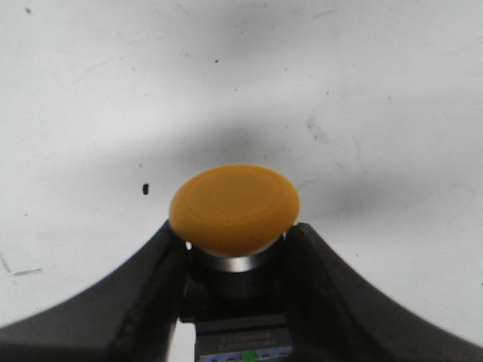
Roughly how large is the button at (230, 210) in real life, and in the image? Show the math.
Real size ≈ 3.8 cm
Endpoints: (170, 210), (298, 210)
Size in the image = 298 - 170 = 128 px
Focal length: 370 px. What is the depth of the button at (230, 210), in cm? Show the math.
Distance from the camera = focal length × real size / size in the image = 370 × 3.8 / 128 = 11.0 cm
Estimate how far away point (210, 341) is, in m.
0.105
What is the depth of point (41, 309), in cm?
21.3
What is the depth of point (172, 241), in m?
0.101
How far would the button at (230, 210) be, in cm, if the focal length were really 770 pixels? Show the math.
Distance from the camera = focal length × real size / size in the image = 770 × 3.8 / 128 = 22.9 cm
